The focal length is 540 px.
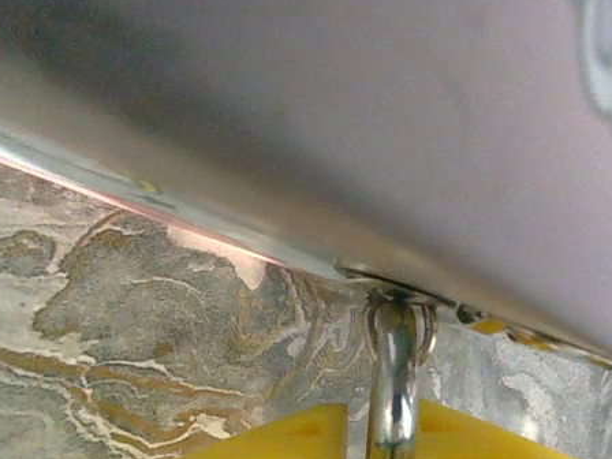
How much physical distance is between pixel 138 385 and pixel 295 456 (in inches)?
1.33

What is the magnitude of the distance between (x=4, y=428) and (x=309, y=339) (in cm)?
5.5

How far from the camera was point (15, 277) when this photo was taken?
7.9 cm

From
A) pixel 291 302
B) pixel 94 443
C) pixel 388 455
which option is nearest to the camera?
pixel 388 455

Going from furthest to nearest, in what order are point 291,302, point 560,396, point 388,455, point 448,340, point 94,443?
point 560,396, point 448,340, point 291,302, point 94,443, point 388,455

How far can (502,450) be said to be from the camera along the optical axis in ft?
0.223

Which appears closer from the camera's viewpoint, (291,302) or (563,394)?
(291,302)

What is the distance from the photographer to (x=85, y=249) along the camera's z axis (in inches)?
3.31

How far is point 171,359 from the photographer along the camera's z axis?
9.5 cm

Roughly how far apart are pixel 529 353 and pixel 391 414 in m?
0.123

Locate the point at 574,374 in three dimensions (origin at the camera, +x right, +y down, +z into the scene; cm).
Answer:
(10.2, 5.5, 19.4)

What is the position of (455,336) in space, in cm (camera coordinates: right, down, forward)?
(4.1, 3.0, 14.5)

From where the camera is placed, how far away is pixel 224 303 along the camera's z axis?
0.100 meters

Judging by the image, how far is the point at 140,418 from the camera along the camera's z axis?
3.62 inches

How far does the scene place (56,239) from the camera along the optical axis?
0.268ft

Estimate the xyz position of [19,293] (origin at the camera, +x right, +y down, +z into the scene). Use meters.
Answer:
(-0.040, 0.009, 0.079)

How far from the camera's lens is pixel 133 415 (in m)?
0.091

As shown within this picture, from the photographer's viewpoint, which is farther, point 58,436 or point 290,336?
point 290,336

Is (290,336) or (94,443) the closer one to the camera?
(94,443)

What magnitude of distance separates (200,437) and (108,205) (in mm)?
45

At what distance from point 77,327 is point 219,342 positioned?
2.5 cm

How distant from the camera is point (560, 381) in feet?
0.618
